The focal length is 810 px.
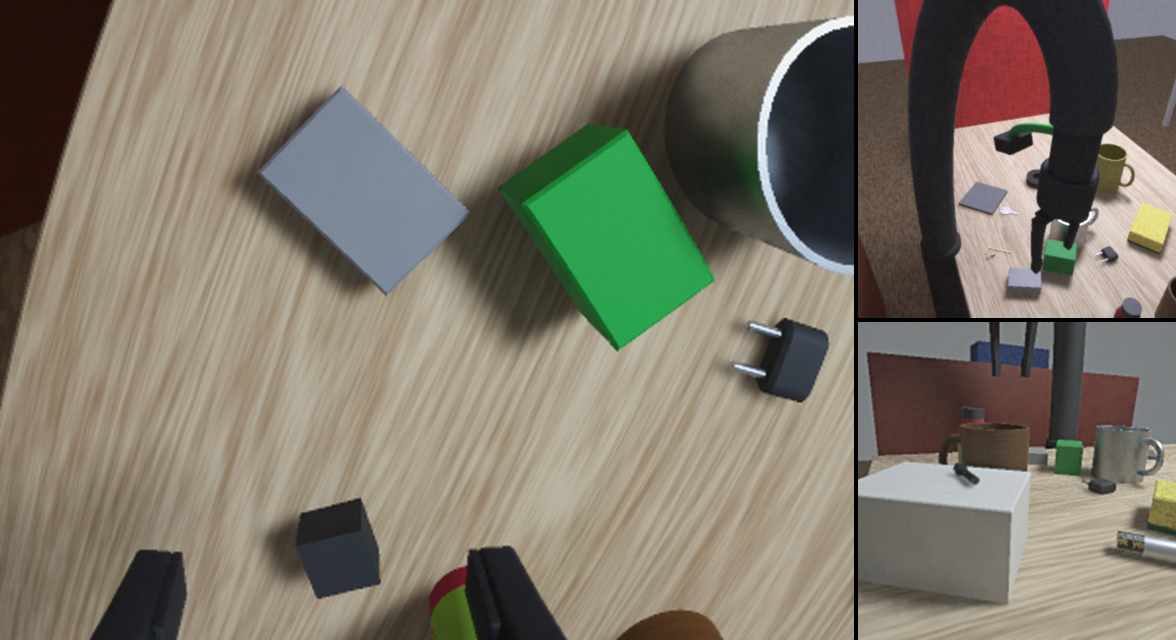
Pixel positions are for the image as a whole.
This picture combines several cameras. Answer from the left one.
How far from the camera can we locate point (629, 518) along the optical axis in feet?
1.184

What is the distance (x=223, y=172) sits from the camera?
0.303m

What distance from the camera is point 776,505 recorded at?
367 millimetres

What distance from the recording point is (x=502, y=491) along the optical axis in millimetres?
351

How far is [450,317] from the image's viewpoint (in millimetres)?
327

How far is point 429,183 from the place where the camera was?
288 mm

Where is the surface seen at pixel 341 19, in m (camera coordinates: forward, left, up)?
(0.291, 0.032, 0.115)

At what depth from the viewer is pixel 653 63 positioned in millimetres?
305

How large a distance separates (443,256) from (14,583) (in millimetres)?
262

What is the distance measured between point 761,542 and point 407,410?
0.195 meters

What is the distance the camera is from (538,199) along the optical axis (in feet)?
0.870

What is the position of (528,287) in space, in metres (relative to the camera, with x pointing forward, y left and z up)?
(0.326, -0.042, 0.013)

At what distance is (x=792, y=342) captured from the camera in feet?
1.069

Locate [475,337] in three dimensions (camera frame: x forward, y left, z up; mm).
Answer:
(330, -20, -7)
